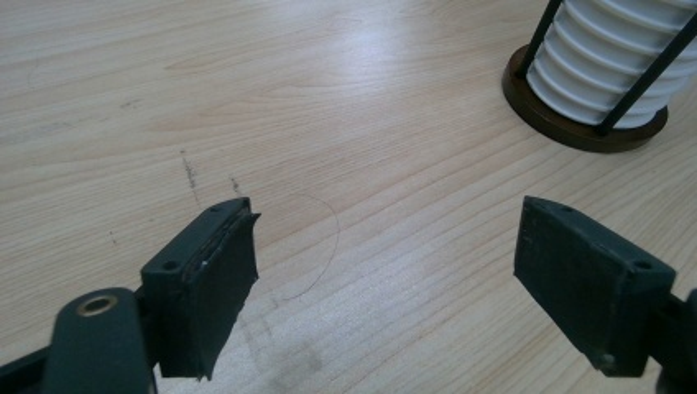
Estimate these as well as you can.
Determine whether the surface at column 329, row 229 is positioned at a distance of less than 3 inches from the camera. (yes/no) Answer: no
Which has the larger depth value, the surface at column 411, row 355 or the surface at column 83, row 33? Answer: the surface at column 83, row 33
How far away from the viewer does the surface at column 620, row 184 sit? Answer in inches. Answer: 8.4 inches
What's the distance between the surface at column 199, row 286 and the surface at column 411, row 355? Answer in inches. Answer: 4.5 inches
